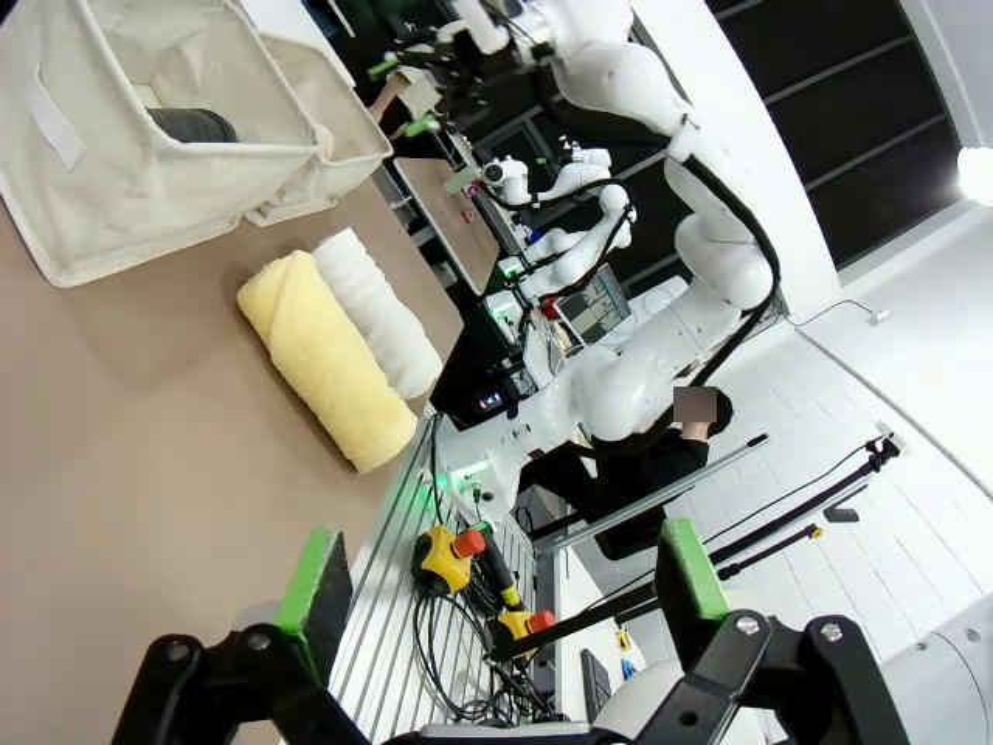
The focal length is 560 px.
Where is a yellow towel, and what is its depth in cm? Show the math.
Position in the image: (321, 356)
Opposite edges: (265, 268), (388, 460)
Size in pixels = √((388 - 265)² + (460 - 268)²) = 228 px
Physical size ≈ 21.2 cm
Distance = focal length · physical size / size in pixels = 560 · 21.2 / 228 = 52.1 cm
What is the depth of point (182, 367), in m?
0.39
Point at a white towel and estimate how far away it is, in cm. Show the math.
Position in the image: (394, 334)
Opposite edges: (331, 237), (428, 389)
Size in pixels = √((428 - 331)² + (389 - 237)²) = 180 px
Physical size ≈ 20.9 cm
Distance = focal length · physical size / size in pixels = 560 · 20.9 / 180 = 65.0 cm
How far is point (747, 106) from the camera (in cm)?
395.4
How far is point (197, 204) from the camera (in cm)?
37.2
